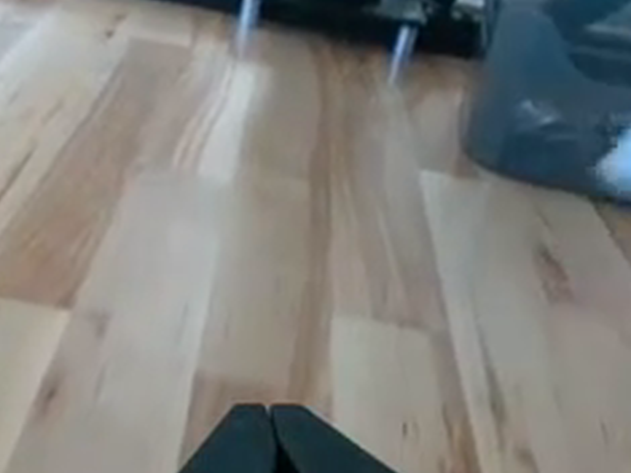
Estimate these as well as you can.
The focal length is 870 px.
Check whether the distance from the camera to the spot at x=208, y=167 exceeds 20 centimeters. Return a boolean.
true
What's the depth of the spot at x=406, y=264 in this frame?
36.0 centimeters
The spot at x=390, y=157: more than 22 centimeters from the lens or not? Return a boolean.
true
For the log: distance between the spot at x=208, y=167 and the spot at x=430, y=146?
13.6 centimeters
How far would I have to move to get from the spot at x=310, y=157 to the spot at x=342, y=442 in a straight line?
34.6 centimeters
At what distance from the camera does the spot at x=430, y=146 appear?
47.7 centimeters
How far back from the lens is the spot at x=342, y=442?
9.3 centimeters
